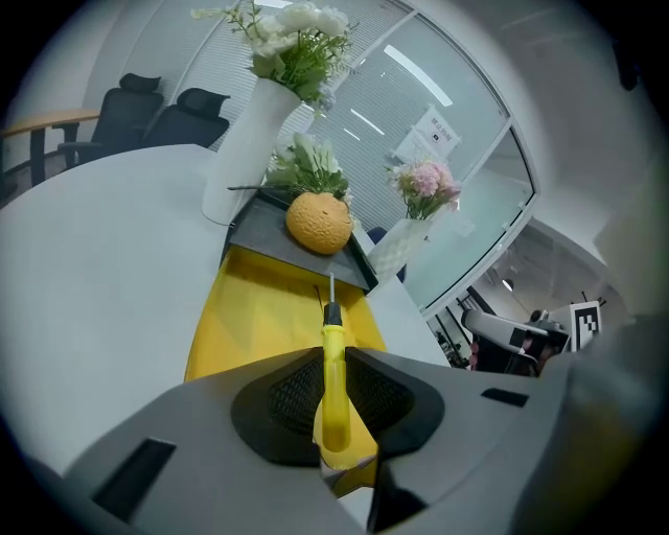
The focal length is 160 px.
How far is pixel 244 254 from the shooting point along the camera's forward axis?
0.19 m

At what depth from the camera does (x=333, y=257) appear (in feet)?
0.79

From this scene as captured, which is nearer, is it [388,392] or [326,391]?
[388,392]

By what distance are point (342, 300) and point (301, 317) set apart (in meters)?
0.09

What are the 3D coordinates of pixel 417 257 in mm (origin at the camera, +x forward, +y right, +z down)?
(1968, 1127, -158)

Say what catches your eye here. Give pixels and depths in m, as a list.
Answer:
- yellow-handled screwdriver (332,366): 0.101 m
- yellow container (251,312): 0.159 m

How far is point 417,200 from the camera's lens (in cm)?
22.1

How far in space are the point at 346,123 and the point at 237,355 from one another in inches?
46.37

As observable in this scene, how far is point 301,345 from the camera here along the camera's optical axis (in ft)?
0.55

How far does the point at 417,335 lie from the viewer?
1.153ft

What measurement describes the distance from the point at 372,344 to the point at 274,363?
154mm

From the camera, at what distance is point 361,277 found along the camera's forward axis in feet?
0.80

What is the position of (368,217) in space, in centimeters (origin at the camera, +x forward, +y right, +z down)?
(112.7, 26.0, -38.4)

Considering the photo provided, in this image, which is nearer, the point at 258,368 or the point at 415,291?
the point at 258,368

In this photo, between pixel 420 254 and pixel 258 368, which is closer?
pixel 258 368

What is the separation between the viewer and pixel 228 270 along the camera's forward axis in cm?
17.5

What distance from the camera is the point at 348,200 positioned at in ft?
1.15

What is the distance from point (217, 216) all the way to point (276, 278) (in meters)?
0.15
